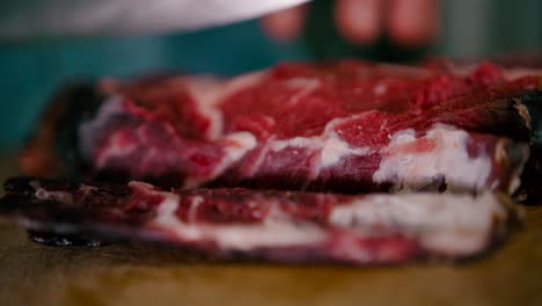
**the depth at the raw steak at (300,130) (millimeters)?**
298

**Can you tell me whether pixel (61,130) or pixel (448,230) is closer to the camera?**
pixel (448,230)

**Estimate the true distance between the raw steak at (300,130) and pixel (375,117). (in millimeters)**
30

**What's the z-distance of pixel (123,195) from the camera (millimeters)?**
269

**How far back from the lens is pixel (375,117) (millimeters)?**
288

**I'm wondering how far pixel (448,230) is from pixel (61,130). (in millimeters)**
197

